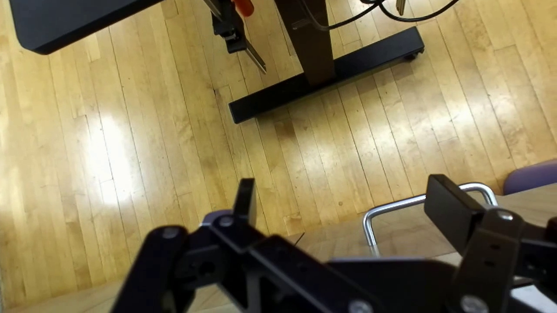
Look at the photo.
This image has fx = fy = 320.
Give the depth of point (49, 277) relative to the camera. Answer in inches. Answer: 48.5 inches, roughly.
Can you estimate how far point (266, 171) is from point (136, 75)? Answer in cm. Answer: About 63.7 centimetres.
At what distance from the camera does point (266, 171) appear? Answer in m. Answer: Roughly 1.045 metres from the viewpoint.
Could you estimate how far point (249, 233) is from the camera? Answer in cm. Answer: About 10.8 centimetres from the camera.
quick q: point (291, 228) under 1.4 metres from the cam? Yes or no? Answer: yes
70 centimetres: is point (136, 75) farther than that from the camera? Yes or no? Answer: yes
